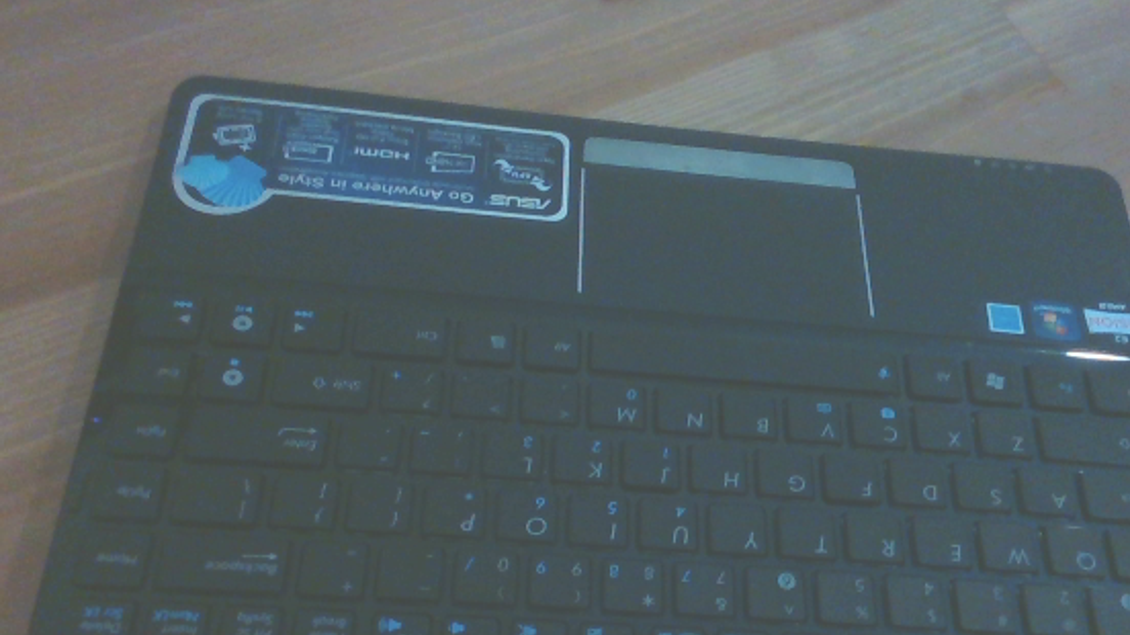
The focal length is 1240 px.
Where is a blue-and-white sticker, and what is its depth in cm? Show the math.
Pixel: (248, 150)
Opposite edges: (179, 154), (568, 161)
Size in the image = sqrt((568 - 179)^2 + (161 - 154)^2) = 389 px
Real size: about 11.1 cm
Depth = focal length * real size / size in the image = 1240 * 11.1 / 389 = 35.4 cm
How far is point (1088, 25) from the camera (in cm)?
45.2
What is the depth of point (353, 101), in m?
0.37
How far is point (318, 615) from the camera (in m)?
0.30
